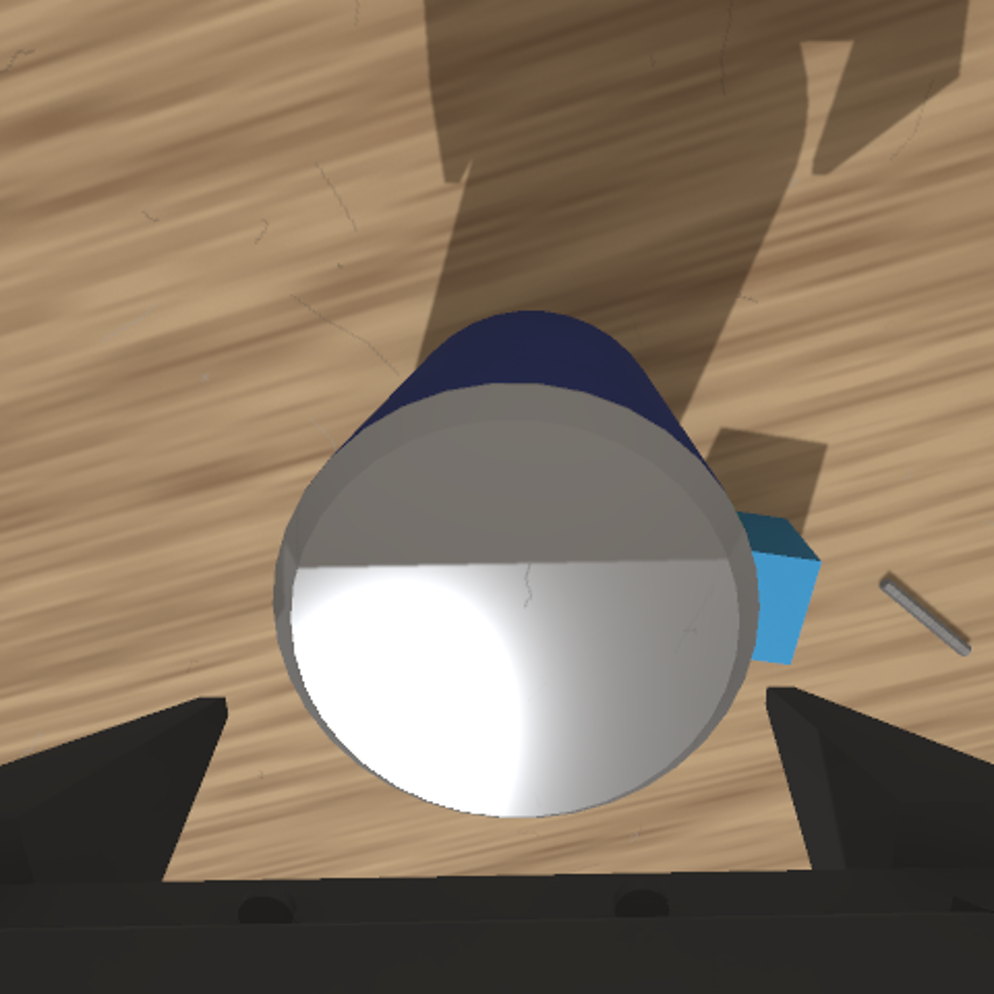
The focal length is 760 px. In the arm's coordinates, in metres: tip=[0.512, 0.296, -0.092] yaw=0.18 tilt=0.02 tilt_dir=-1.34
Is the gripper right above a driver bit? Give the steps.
Driver bit: pixel (924, 618)
Going straight down, the gripper lands at: (497, 691)
Offset right in the picture ≈ 0.121 m
Offset up in the picture ≈ -0.045 m (measured in the arm's xy plane; from this camera angle, the point appears above the landing spot)
Picture right, in the arm's axes = (cos(yaw), sin(yaw)) = (cos(0.18), sin(0.18)) = (0.984, 0.179)
Picture up, in the arm's axes = (-sin(yaw), cos(yaw)) = (-0.179, 0.984)
Move = offset right · picture right + offset up · picture up = 0.121 · (0.984, 0.179) + (-0.045) · (-0.179, 0.984) = (0.127, -0.023) m
New position = tip + move = (0.512, 0.296) + (0.127, -0.023) = (0.639, 0.273) m
Length of the move = √(0.127² + (-0.023)²) = 0.129 m
Lined up (within 0.02 m)? 0.129 ≥ 0.02, so no
